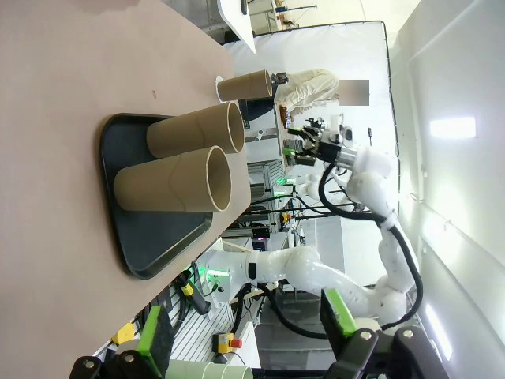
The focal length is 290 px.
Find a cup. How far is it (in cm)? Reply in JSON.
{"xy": [192, 181], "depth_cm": 33.5}
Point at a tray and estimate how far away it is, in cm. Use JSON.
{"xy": [151, 238], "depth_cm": 48.2}
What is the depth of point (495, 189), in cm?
176.4
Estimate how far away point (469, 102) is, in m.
2.03
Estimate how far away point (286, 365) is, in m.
2.99
